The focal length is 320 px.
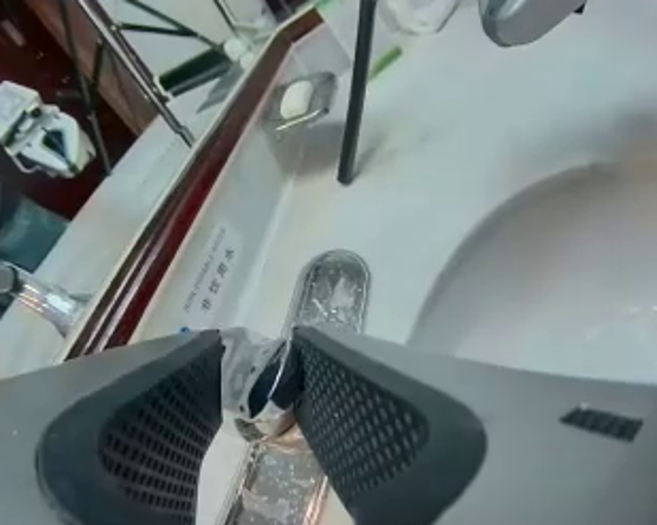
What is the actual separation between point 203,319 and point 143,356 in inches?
7.34

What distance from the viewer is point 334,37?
41.1 centimetres

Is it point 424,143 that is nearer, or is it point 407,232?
point 407,232

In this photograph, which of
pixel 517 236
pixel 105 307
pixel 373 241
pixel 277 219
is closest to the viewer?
pixel 105 307

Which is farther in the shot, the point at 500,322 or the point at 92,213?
the point at 92,213

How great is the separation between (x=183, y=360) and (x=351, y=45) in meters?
0.49

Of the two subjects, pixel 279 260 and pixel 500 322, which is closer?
pixel 500 322

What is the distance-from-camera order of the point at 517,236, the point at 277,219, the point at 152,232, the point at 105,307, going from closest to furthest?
the point at 105,307 → the point at 152,232 → the point at 517,236 → the point at 277,219

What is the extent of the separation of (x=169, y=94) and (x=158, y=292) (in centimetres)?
90.3

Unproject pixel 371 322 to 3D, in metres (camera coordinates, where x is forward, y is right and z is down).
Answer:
(0.264, 0.033, 0.047)

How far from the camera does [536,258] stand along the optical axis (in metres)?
0.25

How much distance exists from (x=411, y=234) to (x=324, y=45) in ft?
1.10

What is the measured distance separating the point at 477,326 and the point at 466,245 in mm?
65

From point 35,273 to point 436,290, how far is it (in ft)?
2.48

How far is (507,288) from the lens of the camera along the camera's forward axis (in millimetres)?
252

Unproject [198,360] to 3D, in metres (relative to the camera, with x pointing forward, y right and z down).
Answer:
(0.098, -0.039, 0.032)

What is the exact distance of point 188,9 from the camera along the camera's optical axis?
572 mm

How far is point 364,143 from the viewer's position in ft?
1.24

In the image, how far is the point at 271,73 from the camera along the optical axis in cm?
35.2

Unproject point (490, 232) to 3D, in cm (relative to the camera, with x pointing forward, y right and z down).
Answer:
(27.0, 13.6, -2.0)

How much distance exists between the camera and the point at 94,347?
0.17 meters

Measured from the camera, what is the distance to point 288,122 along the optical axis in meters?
0.32

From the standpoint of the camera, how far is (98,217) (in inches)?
21.61
